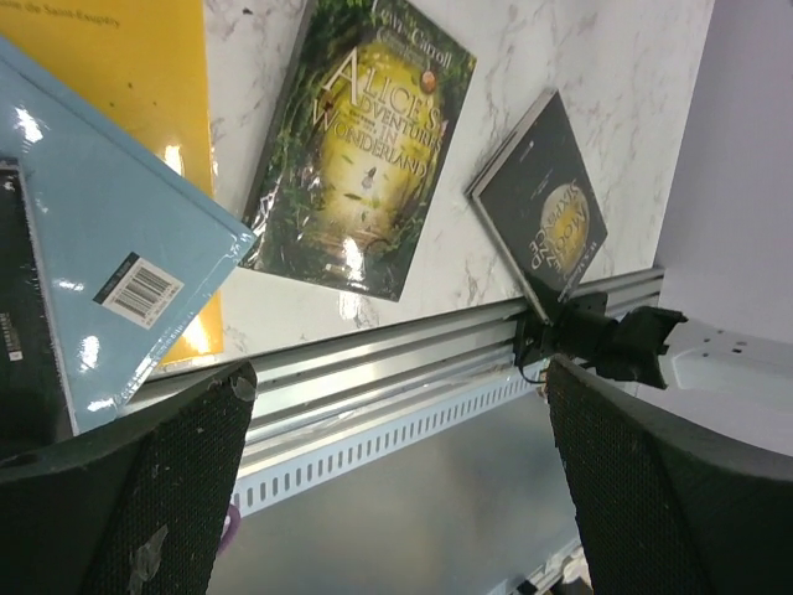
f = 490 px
Report the distance the yellow book at (133, 56) lies ahead of the fingertips along the gripper's heading. Report lengths in cm. No need to be exact. Tell me briefly.
Answer: 18 cm forward.
Current distance from fingertips to the green leafy-cover book at (369, 104) (cm)? No need to be exact. Tell me briefly.
Answer: 26 cm from the fingertips.
Identify whether the yellow book at (133, 56) is left or right of the gripper in the image. Answer in a sentence.
Answer: The answer is left.
